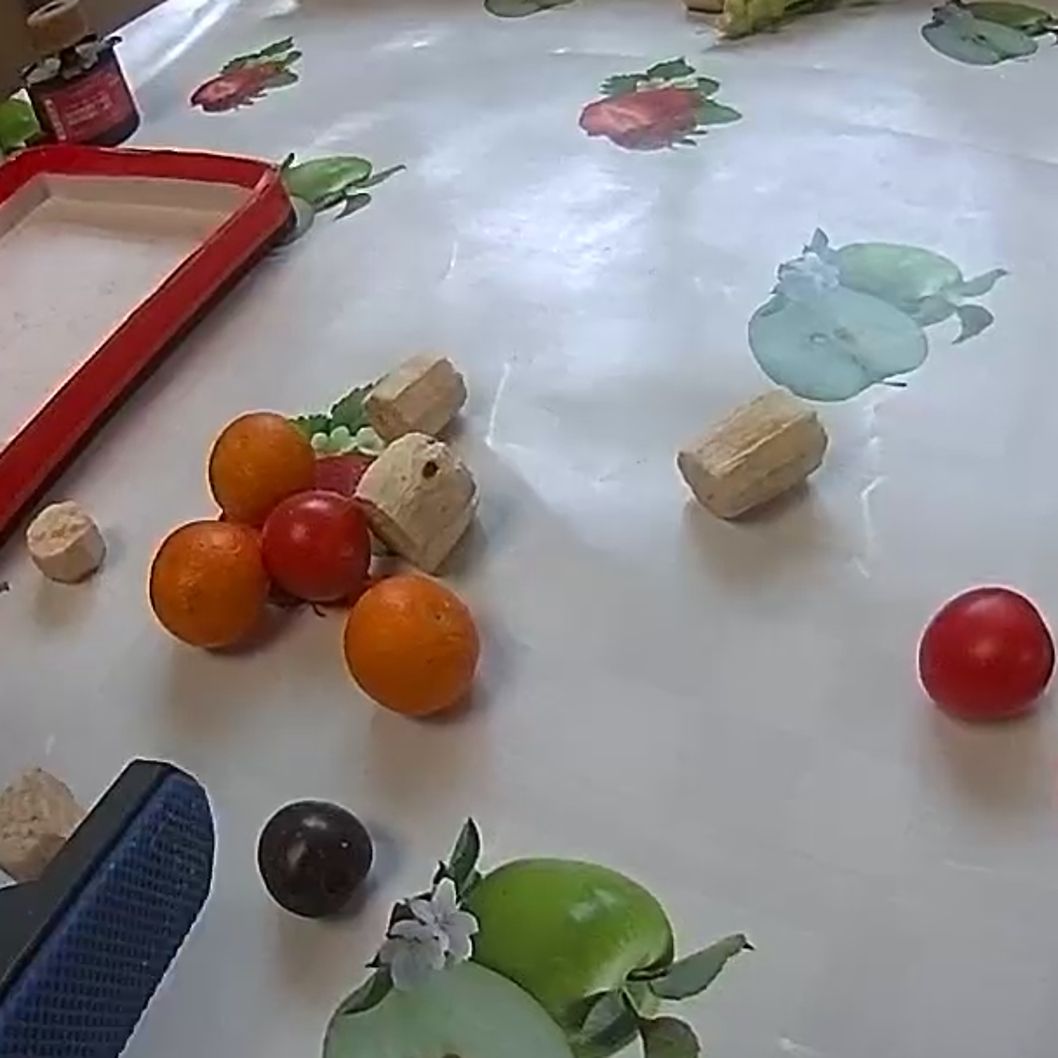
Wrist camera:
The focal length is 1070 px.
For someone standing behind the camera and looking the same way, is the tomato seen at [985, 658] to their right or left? Right
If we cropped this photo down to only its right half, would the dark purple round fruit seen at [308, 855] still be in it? No
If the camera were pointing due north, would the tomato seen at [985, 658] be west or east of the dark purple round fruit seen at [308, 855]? East
